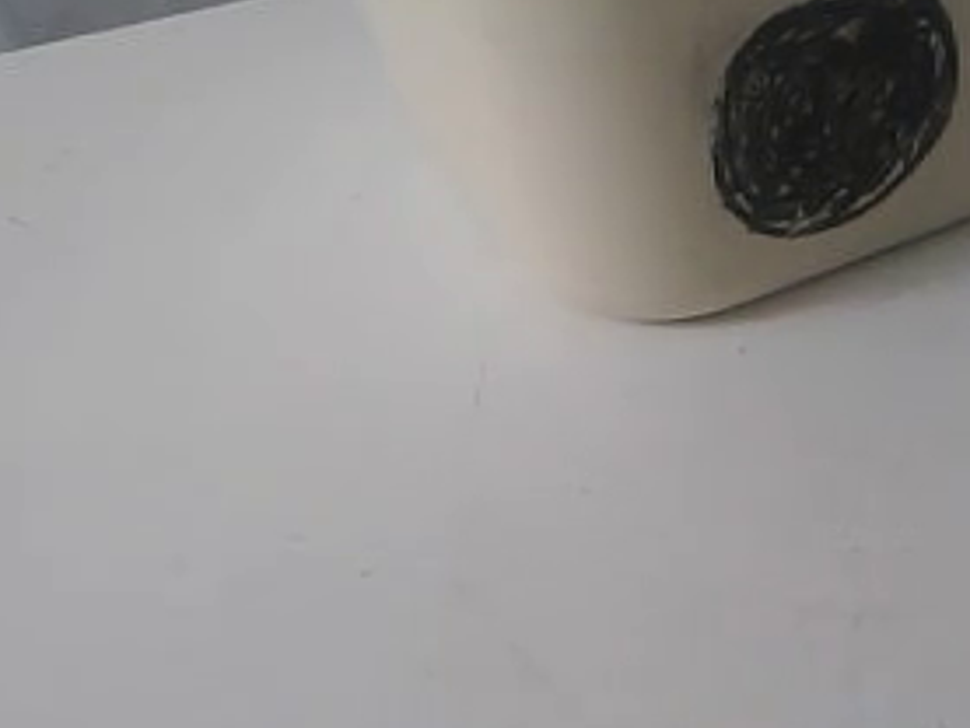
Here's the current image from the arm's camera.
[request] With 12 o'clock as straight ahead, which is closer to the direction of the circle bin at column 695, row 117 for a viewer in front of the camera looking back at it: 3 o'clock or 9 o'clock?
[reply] 9 o'clock
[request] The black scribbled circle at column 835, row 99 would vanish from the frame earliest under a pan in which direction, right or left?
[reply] left
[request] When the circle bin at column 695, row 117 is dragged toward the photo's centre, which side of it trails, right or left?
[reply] right
